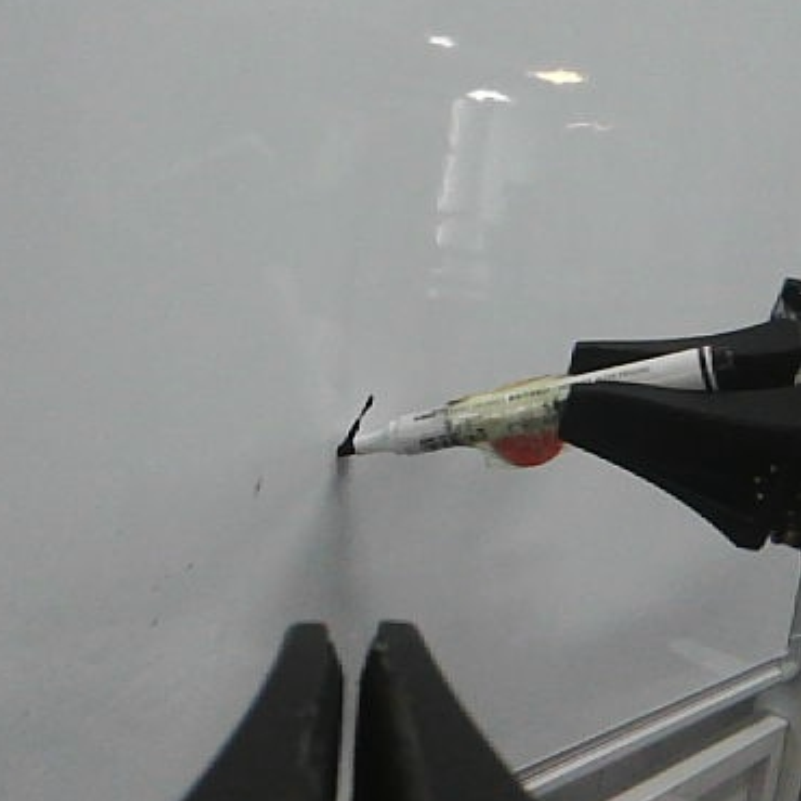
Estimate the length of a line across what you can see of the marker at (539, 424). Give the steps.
Actual size ~ 2.9 cm
Opposite edges: (527, 379), (548, 457)
Size in the image = sqrt((548 - 527)**2 + (457 - 379)**2) = 81 px
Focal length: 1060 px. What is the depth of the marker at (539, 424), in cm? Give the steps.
Depth = focal length * actual size / size in the image = 1060 * 2.9 / 81 = 38.0 cm
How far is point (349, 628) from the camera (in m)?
0.408
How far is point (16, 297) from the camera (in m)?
0.285
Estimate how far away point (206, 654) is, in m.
0.358
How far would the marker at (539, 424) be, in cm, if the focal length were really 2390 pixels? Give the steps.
Depth = focal length * actual size / size in the image = 2390 * 2.9 / 81 = 85.6 cm
